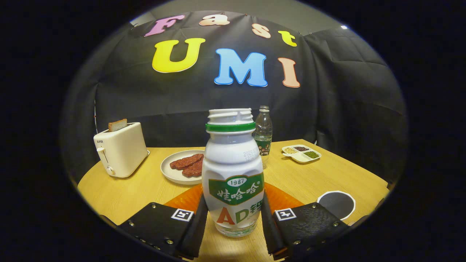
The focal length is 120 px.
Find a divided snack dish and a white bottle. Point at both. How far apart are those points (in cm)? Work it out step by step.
Divided snack dish: pixel (301, 154), depth ≈ 41.4 cm
White bottle: pixel (233, 171), depth ≈ 8.1 cm
Gap in the image plane ≈ 26.1 cm
Depth gap = 41.4 - 8.1 = 33.3 cm
Straight-line distance = √(gap in the image plane² + depth gap²) = √(26.1² + 33.3²) = 42.3 cm
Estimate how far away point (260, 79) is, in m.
0.652
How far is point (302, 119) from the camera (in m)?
0.831
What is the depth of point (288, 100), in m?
0.748
